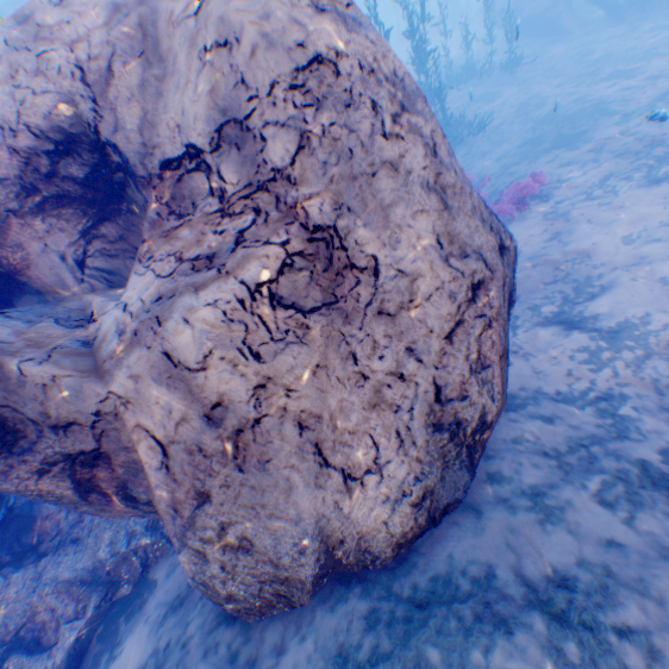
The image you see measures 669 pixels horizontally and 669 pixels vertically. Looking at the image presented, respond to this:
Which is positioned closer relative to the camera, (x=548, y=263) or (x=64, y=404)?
(x=64, y=404)

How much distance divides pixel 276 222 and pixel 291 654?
363cm

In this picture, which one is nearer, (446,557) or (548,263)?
(446,557)

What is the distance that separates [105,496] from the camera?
4.01 m

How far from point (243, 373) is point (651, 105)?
15.5 m

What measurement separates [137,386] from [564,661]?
3893 millimetres

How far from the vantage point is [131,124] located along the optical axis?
3.80 metres

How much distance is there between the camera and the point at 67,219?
14.6 ft

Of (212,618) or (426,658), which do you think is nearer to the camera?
(426,658)

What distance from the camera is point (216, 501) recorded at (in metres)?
3.30

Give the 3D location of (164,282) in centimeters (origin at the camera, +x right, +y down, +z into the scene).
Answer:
(-151, -46, 343)

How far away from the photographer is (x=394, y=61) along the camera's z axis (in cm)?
325

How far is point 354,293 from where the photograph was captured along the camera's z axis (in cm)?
332

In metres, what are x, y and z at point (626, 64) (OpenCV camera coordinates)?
(11.48, -10.57, 14.71)

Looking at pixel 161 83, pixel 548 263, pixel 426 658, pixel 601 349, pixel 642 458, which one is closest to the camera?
pixel 426 658

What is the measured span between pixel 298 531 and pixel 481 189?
12763 millimetres

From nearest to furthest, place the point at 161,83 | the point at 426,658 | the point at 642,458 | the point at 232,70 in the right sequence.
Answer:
the point at 426,658
the point at 232,70
the point at 161,83
the point at 642,458

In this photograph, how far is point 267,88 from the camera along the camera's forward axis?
3173 mm

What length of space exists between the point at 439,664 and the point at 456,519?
1.15 m

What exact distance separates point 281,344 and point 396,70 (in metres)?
2.54

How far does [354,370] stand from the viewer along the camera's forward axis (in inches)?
132

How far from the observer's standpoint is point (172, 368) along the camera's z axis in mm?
3116

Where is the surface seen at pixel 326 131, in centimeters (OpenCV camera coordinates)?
(-6, -171, 321)
